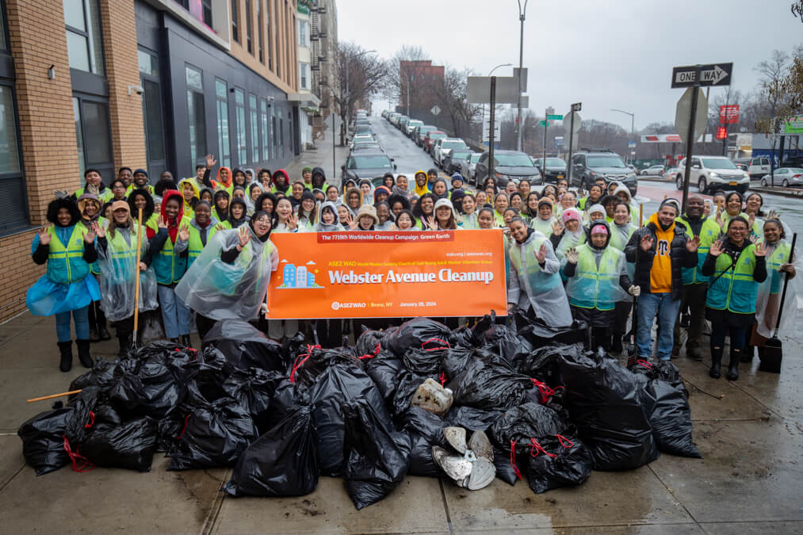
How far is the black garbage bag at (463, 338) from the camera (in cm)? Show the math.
Endpoints: (449, 341), (479, 341)
Physical span: about 28.3 cm
Span in pixels = 479 - 449 = 30 px
Focal length: about 580 px
Depth = focal length * physical span / span in pixels = 580 * 28.3 / 30 = 547.1 cm
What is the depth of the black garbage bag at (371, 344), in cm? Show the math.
Endpoints: (355, 355), (385, 332)
Physical span: about 35.5 cm
Span in pixels = sqrt((385 - 355)^2 + (355 - 332)^2) = 38 px
Depth = focal length * physical span / span in pixels = 580 * 35.5 / 38 = 541.8 cm
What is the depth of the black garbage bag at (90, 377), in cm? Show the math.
Endpoints: (69, 390), (117, 361)
Physical span: about 46.0 cm
Span in pixels = sqrt((117 - 69)^2 + (390 - 361)^2) = 56 px
Depth = focal length * physical span / span in pixels = 580 * 46.0 / 56 = 476.4 cm
